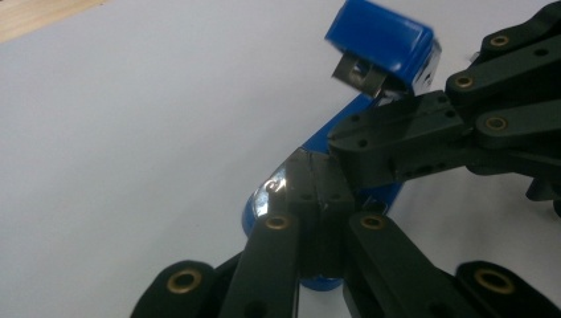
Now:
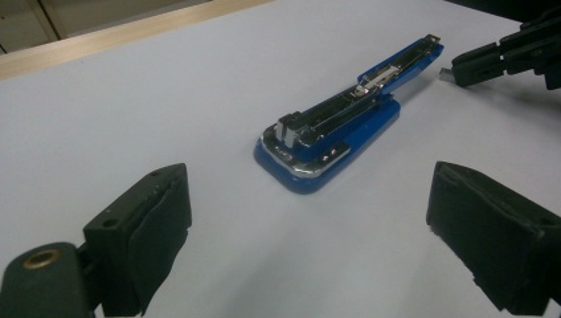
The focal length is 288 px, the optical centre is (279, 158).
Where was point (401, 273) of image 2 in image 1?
out of view
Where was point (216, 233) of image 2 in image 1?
out of view
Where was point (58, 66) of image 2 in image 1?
out of view
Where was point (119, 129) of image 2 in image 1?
[21, 202]
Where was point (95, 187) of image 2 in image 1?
out of view
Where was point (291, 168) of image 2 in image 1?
hidden
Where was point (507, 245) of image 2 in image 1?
on the gripper
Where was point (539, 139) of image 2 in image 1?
out of view
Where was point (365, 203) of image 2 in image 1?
hidden
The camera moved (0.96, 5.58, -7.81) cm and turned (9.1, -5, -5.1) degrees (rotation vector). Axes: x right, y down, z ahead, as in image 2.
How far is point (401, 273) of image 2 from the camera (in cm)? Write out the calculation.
Same point in image 1: out of view, so can't triangulate
Depth ~ 15.8 cm
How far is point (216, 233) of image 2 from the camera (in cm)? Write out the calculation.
Same point in image 1: out of view, so can't triangulate
Depth ~ 16.7 cm
